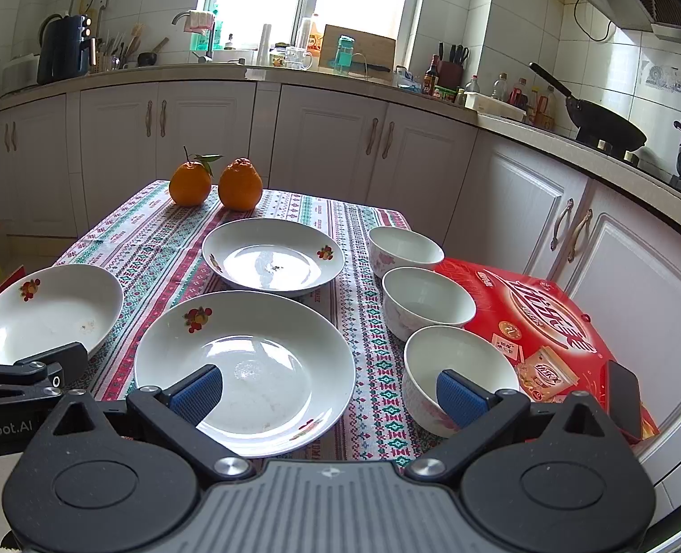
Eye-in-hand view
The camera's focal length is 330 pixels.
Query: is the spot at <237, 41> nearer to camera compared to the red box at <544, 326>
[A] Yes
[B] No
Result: B
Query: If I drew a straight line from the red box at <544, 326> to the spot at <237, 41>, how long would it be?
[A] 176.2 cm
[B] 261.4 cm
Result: A
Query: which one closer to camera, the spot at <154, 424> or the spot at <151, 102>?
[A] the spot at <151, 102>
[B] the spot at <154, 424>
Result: B
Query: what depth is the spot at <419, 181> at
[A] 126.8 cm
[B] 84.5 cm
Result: A
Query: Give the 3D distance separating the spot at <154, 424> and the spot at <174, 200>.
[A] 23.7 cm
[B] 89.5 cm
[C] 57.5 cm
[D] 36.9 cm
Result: C
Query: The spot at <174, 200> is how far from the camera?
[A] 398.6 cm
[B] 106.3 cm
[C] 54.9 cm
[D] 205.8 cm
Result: C
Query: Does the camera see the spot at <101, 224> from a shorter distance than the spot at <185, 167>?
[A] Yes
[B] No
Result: A
